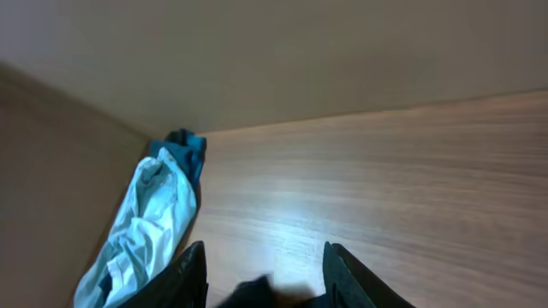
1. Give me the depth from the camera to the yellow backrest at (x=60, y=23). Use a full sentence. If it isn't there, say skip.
skip
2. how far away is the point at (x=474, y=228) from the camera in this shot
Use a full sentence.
The point at (x=474, y=228) sits 33.0 cm from the camera.
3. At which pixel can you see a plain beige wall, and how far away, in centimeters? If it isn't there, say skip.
(x=299, y=51), 40.7 cm
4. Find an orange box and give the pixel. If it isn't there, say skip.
skip
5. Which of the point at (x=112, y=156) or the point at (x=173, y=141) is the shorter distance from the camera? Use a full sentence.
Weighing the point at (x=112, y=156) against the point at (x=173, y=141) for camera distance, the nearer is the point at (x=173, y=141).
